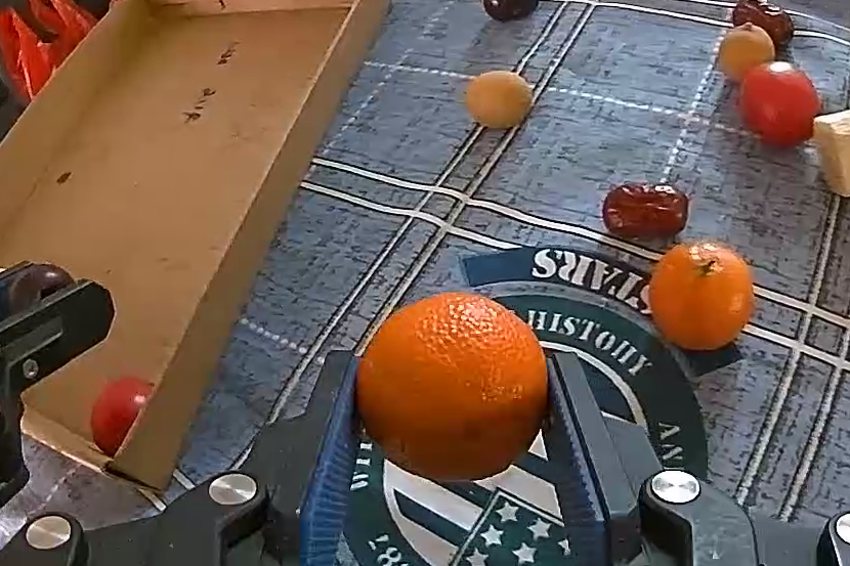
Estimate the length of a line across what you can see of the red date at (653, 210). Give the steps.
Real span ~ 3.1 cm
Endpoints: (602, 210), (688, 210)
Span in the image = 688 - 602 = 86 px
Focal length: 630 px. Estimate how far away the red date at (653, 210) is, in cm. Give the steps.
Depth = focal length * real span / span in the image = 630 * 3.1 / 86 = 22.7 cm
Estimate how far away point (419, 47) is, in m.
0.34
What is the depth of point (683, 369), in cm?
18.6
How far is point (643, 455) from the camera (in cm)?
8.7
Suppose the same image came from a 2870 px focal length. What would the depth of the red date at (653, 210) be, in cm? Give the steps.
Depth = focal length * real span / span in the image = 2870 * 3.1 / 86 = 103.5 cm
